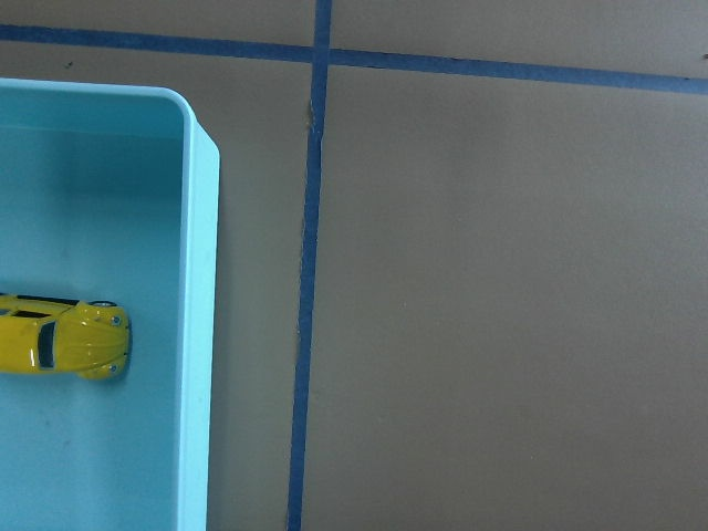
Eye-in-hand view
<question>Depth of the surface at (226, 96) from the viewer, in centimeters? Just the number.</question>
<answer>33.4</answer>
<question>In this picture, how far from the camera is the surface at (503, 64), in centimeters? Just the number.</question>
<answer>33.9</answer>
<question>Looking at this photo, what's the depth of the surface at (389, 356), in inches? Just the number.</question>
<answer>14.1</answer>
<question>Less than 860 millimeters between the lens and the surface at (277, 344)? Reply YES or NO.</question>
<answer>YES</answer>
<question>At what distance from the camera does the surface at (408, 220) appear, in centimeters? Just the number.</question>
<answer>34.7</answer>
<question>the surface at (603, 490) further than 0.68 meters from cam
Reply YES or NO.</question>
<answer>NO</answer>
